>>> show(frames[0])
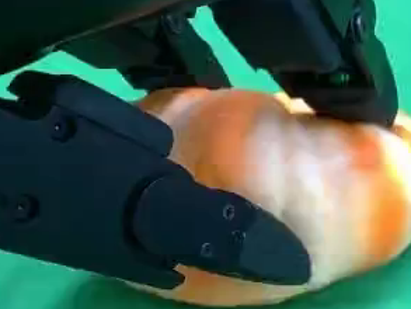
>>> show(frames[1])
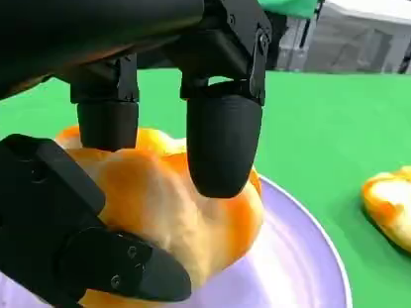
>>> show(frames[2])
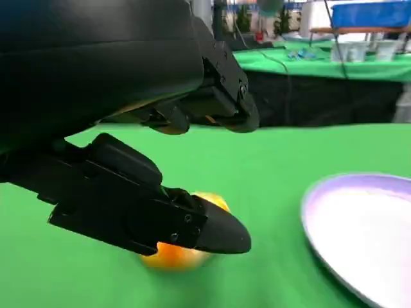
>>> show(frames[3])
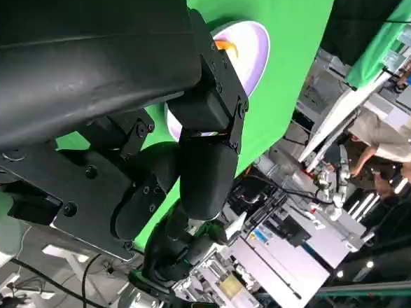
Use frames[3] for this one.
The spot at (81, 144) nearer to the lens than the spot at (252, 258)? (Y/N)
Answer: Y
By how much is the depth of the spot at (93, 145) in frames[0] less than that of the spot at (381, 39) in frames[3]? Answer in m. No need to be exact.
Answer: 0.72 m
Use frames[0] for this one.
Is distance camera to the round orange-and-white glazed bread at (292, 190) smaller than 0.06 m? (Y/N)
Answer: N
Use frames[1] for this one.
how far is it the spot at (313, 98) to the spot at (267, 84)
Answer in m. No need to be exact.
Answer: about 0.06 m
